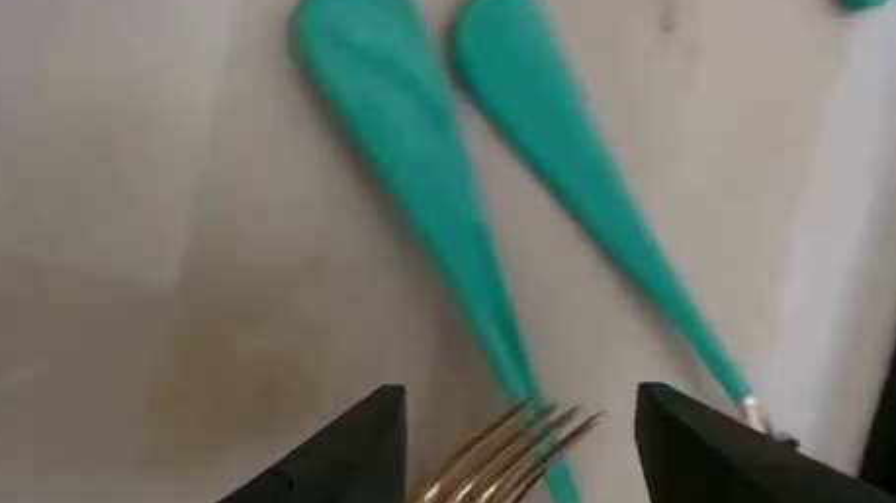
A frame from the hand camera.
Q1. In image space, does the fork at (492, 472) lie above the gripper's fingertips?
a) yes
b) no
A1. b)

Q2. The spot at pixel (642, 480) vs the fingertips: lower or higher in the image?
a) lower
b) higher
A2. a)

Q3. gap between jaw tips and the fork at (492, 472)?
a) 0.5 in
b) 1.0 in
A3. b)

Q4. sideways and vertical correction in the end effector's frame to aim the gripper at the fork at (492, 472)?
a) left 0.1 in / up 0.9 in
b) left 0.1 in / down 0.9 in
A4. b)

